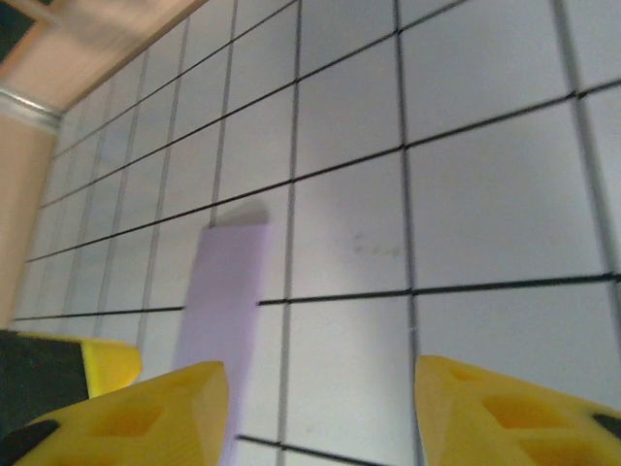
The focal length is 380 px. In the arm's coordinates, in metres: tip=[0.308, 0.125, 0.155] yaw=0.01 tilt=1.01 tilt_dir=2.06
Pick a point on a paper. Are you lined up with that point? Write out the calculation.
Paper: at (228, 291)
Going straight down, the gripper lands at: (479, 383)
Offset right in the picture ~ -0.195 m
Offset up in the picture ~ 0.079 m
Picture right, in the arm's axes = (cos(yaw), sin(yaw)) = (cos(0.01), sin(0.01)) = (1.000, 0.010)
Picture up, in the arm's axes = (-sin(yaw), cos(yaw)) = (-0.010, 1.000)
Move = offset right * picture right + offset up * picture up = -0.195 * (1.000, 0.010) + 0.079 * (-0.010, 1.000) = (-0.196, 0.077) m
Target = tip + move = (0.308, 0.125) + (-0.196, 0.077) = (0.112, 0.202) m
Length of the move = sqrt((-0.196)**2 + 0.077**2) = 0.211 m
Lined up (within 0.02 m)? 0.211 >= 0.02, so no
